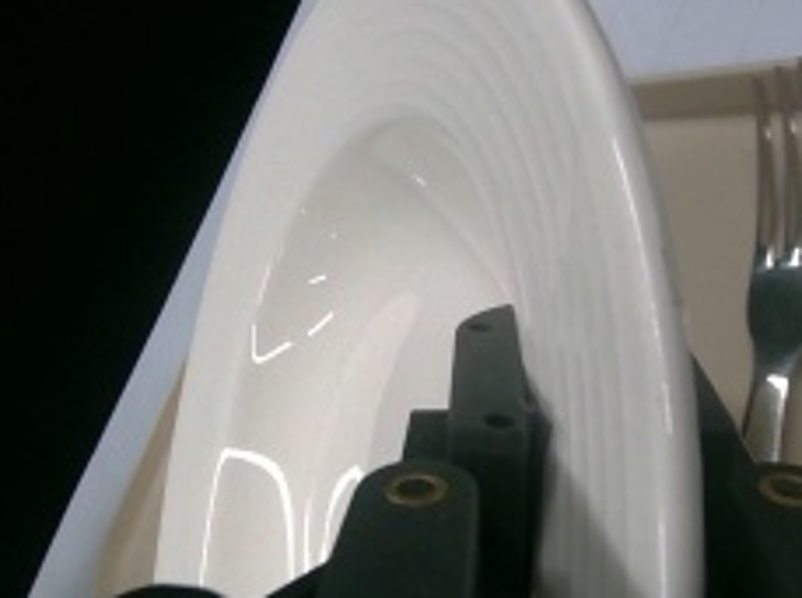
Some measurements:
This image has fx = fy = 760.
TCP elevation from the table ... 2.7 inches
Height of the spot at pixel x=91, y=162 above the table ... 2.5 inches
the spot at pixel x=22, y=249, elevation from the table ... 3.1 inches
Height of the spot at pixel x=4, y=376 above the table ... 2.2 inches
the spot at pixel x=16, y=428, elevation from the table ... 1.4 inches
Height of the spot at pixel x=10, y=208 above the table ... 3.8 inches
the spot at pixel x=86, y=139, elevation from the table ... 2.8 inches
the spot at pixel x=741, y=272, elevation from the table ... 0.0 inches
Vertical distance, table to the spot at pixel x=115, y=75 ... 2.8 inches
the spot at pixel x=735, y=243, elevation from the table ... 0.0 inches
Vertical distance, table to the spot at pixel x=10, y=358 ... 2.3 inches
